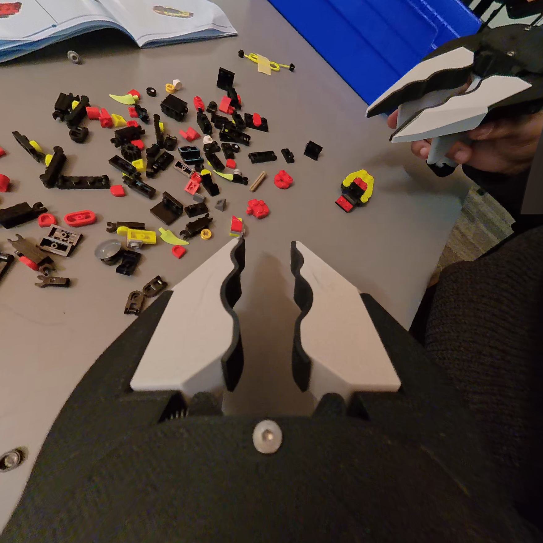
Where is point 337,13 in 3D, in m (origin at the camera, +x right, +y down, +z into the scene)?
(0.085, -0.334, 0.316)

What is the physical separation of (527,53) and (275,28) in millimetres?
300

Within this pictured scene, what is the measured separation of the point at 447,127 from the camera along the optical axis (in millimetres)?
185

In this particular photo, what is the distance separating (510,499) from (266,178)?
269mm

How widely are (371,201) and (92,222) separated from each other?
0.257 m

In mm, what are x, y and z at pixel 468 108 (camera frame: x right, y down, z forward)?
(143, -119, 178)

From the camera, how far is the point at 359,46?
320 mm

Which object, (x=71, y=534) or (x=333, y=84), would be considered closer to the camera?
(x=71, y=534)

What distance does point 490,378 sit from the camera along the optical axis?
0.556 feet

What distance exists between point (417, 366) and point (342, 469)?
0.119 ft

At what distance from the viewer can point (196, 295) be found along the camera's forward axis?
0.305 ft

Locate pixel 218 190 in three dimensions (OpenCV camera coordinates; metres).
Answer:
(-0.043, -0.066, 0.202)

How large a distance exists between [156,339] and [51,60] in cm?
26.1

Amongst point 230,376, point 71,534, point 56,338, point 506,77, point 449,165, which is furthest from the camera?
point 449,165

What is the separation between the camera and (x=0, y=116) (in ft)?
0.539

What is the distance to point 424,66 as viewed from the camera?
0.203 metres

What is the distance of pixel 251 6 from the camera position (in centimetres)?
34.3

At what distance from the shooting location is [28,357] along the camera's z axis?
126mm

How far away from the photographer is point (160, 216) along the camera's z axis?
17.4 centimetres

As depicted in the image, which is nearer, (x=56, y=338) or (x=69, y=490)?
(x=69, y=490)

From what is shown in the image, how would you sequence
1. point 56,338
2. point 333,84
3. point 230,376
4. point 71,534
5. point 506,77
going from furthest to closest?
1. point 333,84
2. point 506,77
3. point 56,338
4. point 230,376
5. point 71,534

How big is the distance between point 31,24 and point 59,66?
0.087 feet

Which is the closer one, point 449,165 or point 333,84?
point 449,165
